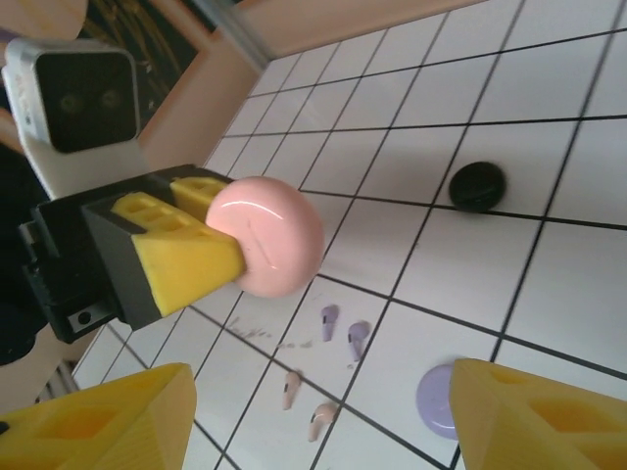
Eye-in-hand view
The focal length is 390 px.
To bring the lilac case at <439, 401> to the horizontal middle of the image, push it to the left.
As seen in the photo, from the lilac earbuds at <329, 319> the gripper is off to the left.
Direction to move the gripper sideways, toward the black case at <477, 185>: right.
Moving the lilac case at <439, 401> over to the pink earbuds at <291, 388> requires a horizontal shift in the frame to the left.
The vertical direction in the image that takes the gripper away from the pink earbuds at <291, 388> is up.
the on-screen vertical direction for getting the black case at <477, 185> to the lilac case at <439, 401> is down
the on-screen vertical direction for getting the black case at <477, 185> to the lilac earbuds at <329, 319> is down
